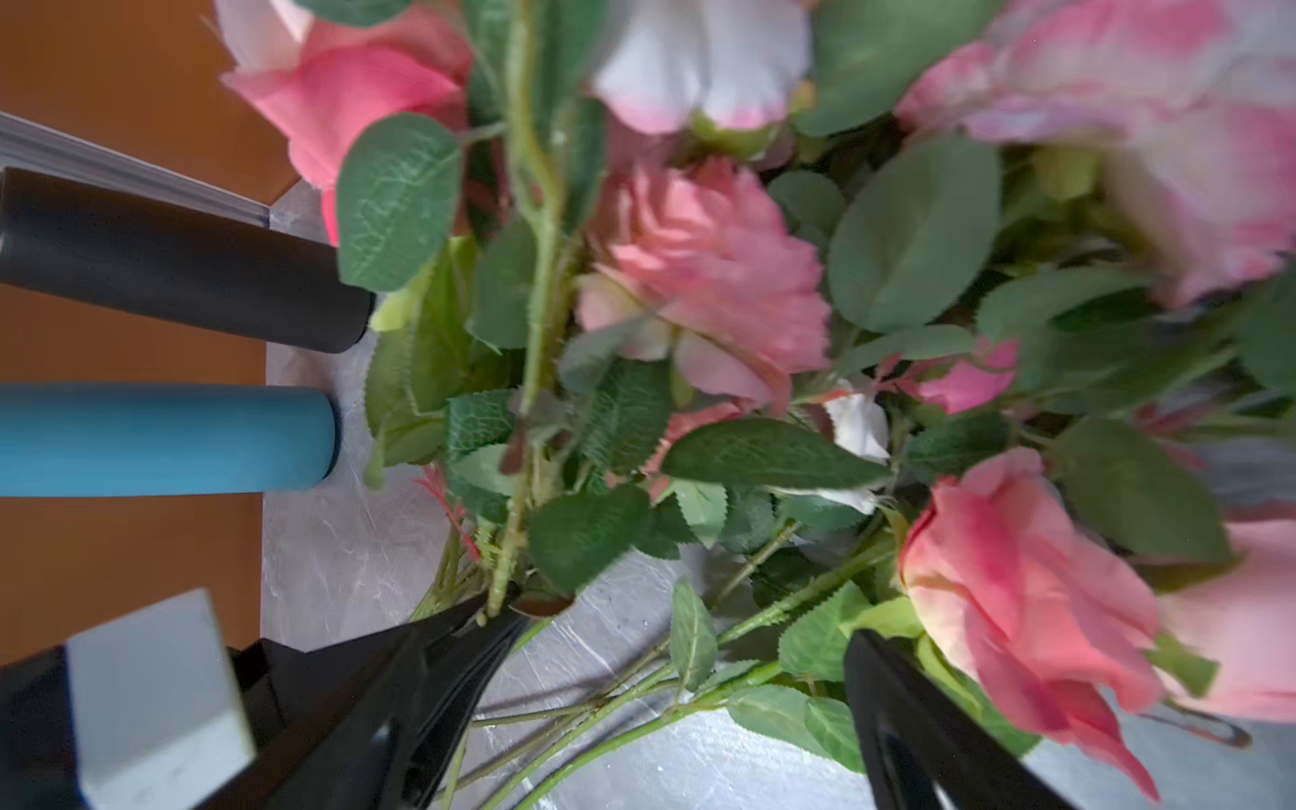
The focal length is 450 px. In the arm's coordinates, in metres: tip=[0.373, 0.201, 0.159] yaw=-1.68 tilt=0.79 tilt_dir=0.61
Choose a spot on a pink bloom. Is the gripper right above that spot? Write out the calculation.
Pink bloom: pixel (1033, 605)
Going straight down, the gripper lands at: (801, 540)
Error right in the image: about 0.073 m
Error up in the image: about 0.005 m (measured in the arm's xy plane; from this camera angle, the point appears below the landing spot)
Image right, in the arm's axes = (cos(yaw), sin(yaw)) = (cos(-1.68), sin(-1.68)) = (-0.109, -0.994)
Image up, in the arm's axes = (-sin(yaw), cos(yaw)) = (0.994, -0.109)
Move = error right * image right + error up * image up = 0.073 * (-0.109, -0.994) + 0.005 * (0.994, -0.109) = (-0.003, -0.073) m
New position = tip + move = (0.373, 0.201) + (-0.003, -0.073) = (0.370, 0.128) m
Length of the move = sqrt((-0.003)^2 + (-0.073)^2) = 0.073 m
Lined up (within 0.02 m)? 0.073 >= 0.02, so no
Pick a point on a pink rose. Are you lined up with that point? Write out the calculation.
Pink rose: pixel (1163, 82)
Going straight down, the gripper lands at: (801, 540)
Error right in the image: about 0.091 m
Error up in the image: about 0.100 m
Image right, in the arm's axes = (cos(yaw), sin(yaw)) = (cos(-1.68), sin(-1.68)) = (-0.109, -0.994)
Image up, in the arm's axes = (-sin(yaw), cos(yaw)) = (0.994, -0.109)
Move = error right * image right + error up * image up = 0.091 * (-0.109, -0.994) + 0.100 * (0.994, -0.109) = (0.089, -0.101) m
New position = tip + move = (0.373, 0.201) + (0.089, -0.101) = (0.462, 0.100) m
Length of the move = sqrt(0.089^2 + (-0.101)^2) = 0.135 m
Lined up (within 0.02 m)? 0.135 >= 0.02, so no
